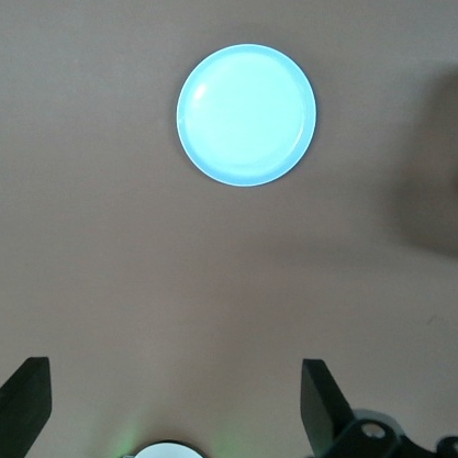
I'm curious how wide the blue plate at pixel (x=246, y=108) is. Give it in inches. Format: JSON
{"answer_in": 7.3}
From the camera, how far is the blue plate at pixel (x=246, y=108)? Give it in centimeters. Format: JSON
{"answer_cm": 57.8}
